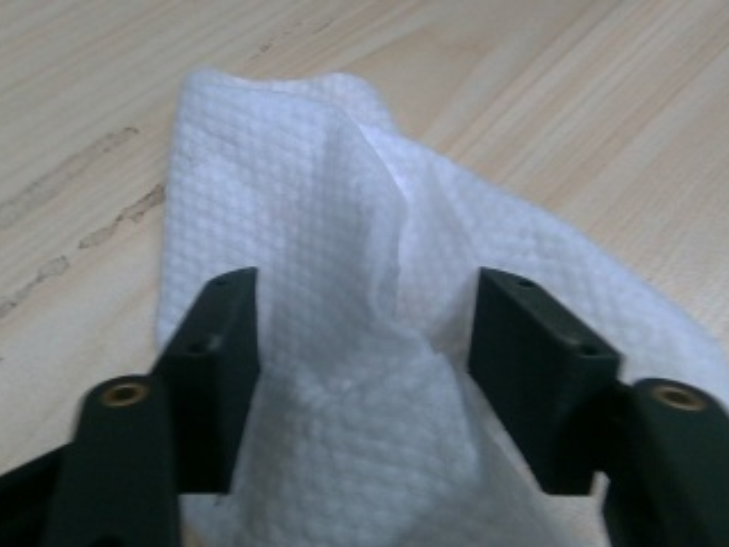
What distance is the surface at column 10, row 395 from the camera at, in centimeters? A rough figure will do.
Approximately 10 centimeters.
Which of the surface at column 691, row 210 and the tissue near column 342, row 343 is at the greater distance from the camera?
The surface at column 691, row 210 is farther.
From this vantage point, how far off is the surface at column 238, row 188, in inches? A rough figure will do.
That's 4 inches.
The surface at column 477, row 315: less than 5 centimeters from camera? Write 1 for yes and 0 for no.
0
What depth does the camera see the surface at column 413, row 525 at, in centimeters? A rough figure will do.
It's about 8 centimeters away.
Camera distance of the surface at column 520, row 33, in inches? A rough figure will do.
Approximately 6 inches.
